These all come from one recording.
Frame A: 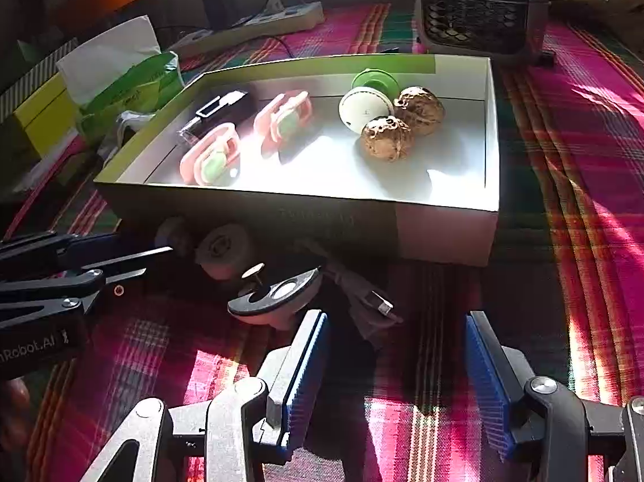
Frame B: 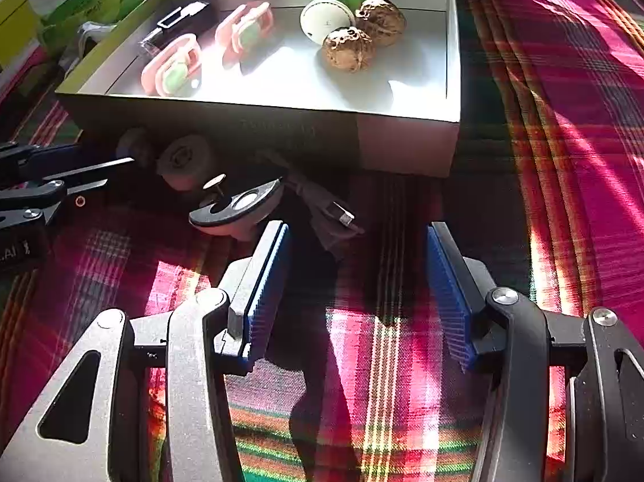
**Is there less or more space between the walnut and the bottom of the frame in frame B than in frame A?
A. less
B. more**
B. more

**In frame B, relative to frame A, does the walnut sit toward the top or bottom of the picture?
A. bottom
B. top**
B. top

